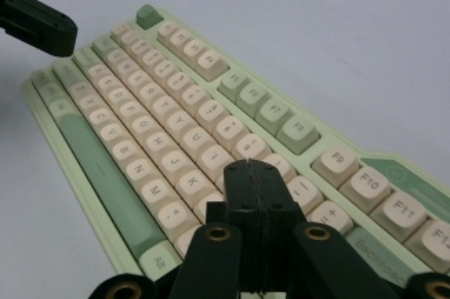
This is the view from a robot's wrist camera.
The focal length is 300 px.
In the image, to move the keyboard at (153,109) to the space bar at (141,233), is the direction down or up?
1) up 2) down
=> 2)
left or right: which way must the keyboard at (153,109) shift to be centred horizontally in the frame?
1) left 2) right
=> 2)
Based on the image, is the space bar at (141,233) less than 4 cm across?
1) No 2) Yes
=> 2)
